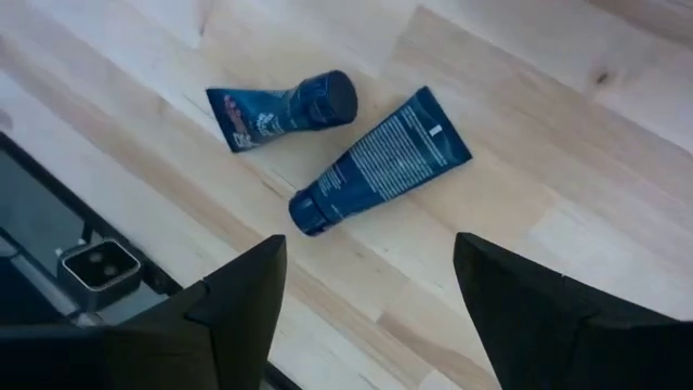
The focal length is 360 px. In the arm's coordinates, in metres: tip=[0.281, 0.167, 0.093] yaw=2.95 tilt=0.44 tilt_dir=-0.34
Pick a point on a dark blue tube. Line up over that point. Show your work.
Dark blue tube: at (413, 147)
Going straight down, the gripper lands at: (441, 178)
Gap right in the image ~ -0.016 m
Gap up in the image ~ 0.017 m
Image right, in the arm's axes = (cos(yaw), sin(yaw)) = (cos(2.95), sin(2.95)) = (-0.982, 0.190)
Image up, in the arm's axes = (-sin(yaw), cos(yaw)) = (-0.190, -0.982)
Move = gap right * image right + gap up * image up = -0.016 * (-0.982, 0.190) + 0.017 * (-0.190, -0.982) = (0.012, -0.020) m
Target = tip + move = (0.281, 0.167) + (0.012, -0.020) = (0.293, 0.147) m
Length of the move = sqrt(0.012**2 + (-0.020)**2) = 0.023 m
Lined up to begin with (within 0.02 m)? 0.023 >= 0.02, so no
